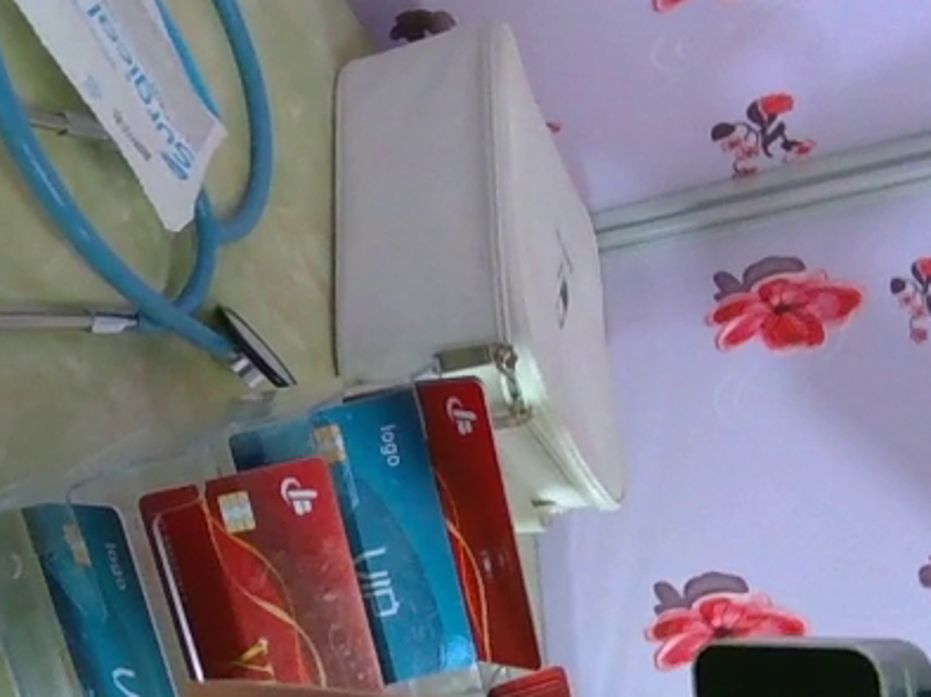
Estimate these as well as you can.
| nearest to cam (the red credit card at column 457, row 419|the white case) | The red credit card |
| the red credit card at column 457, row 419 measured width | 1.8 cm |
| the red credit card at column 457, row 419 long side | 8.6 cm |
